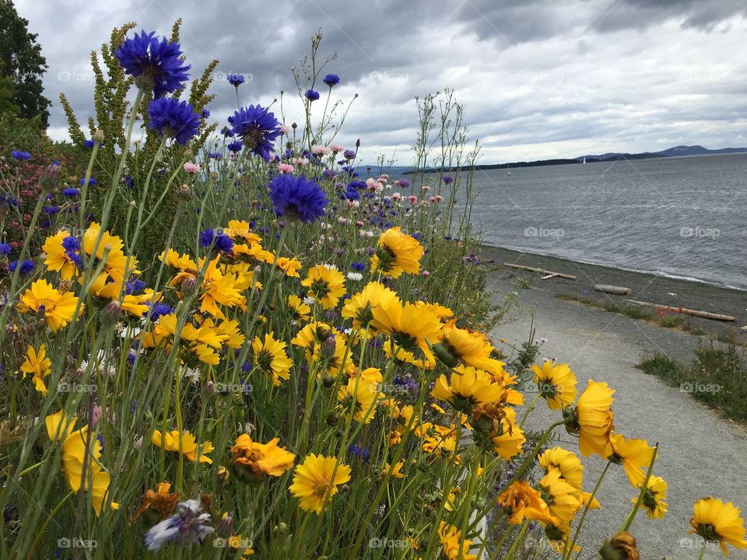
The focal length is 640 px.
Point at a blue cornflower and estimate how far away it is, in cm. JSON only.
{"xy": [153, 63], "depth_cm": 38.3}
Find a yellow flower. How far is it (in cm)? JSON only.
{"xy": [77, 456], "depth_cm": 31.1}
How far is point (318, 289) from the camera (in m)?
0.528
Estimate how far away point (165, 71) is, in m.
0.383
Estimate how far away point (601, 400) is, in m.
0.357
